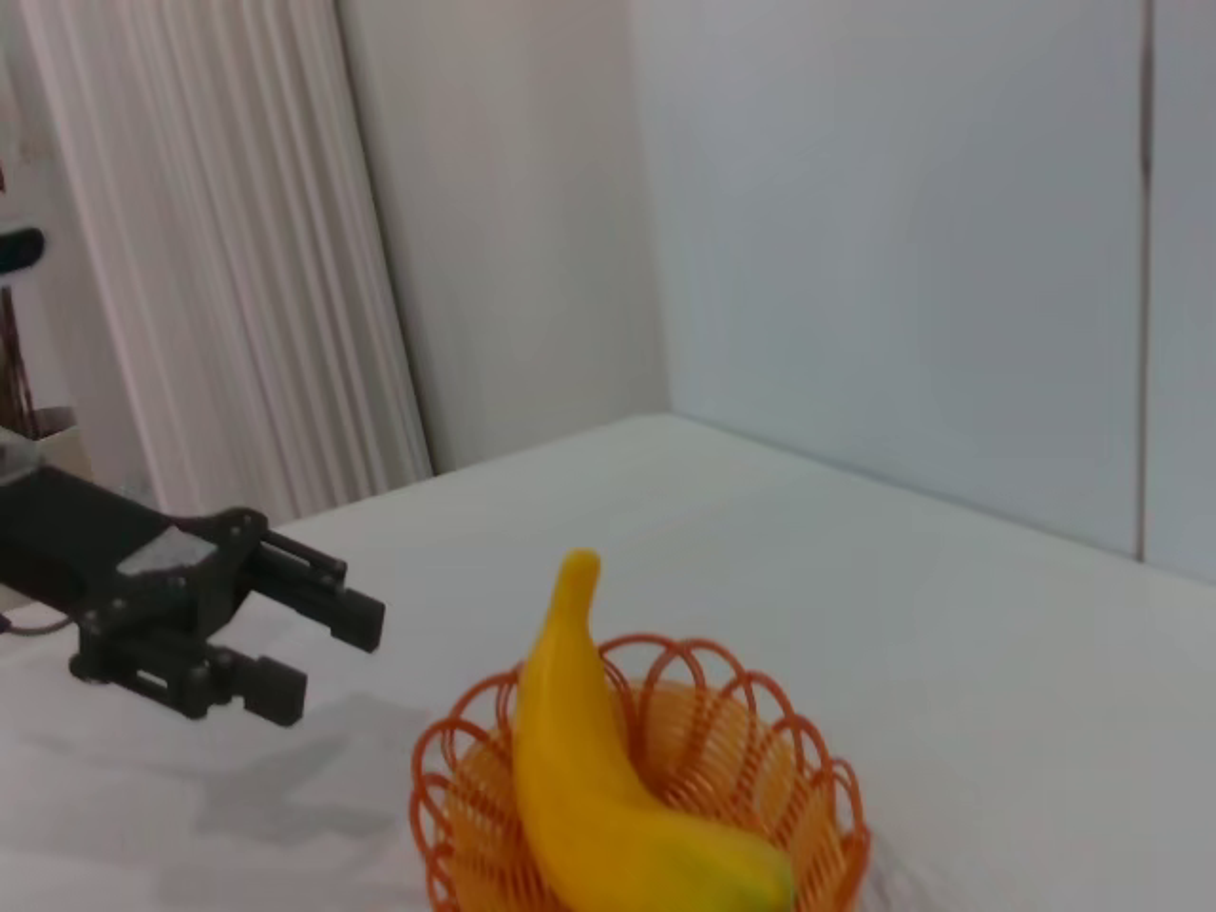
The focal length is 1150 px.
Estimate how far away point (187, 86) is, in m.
1.137
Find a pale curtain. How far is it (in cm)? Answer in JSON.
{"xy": [230, 249], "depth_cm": 121.9}
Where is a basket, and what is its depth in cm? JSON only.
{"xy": [817, 800], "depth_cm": 33.2}
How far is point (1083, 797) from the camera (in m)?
0.361
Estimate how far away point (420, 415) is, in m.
1.429
